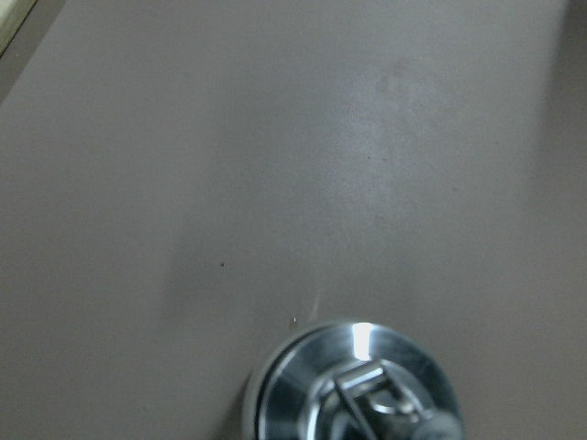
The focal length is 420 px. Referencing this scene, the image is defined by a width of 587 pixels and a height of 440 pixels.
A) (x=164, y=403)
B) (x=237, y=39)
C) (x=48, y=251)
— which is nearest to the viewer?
(x=164, y=403)

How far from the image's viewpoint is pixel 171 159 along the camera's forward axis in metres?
0.295

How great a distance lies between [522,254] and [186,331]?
0.233 meters

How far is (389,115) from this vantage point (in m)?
0.321

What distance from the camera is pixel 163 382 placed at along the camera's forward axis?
25.2 cm

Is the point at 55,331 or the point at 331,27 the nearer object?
the point at 55,331

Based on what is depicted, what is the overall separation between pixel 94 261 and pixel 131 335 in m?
0.053

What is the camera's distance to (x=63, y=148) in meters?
0.291

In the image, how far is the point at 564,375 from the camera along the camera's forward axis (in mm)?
273

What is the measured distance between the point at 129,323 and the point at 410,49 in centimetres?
29.1

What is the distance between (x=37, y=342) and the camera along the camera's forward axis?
253mm

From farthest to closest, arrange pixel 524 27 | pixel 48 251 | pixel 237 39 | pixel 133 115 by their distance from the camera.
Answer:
pixel 524 27
pixel 237 39
pixel 133 115
pixel 48 251

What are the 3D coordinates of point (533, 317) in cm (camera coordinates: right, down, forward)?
(16.0, 6.6, 28.3)

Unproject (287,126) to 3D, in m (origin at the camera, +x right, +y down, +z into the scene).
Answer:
(-0.005, -0.068, 0.311)

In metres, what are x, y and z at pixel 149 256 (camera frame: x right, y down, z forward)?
(-0.093, 0.024, 0.274)

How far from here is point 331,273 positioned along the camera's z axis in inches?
11.04

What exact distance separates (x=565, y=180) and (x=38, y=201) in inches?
14.71

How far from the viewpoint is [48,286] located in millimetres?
263

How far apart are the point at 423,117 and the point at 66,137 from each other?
0.847ft

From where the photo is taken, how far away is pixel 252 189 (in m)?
0.294

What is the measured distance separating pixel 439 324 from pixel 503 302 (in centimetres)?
4.7

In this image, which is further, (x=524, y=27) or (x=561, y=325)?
(x=524, y=27)

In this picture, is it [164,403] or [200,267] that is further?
[200,267]
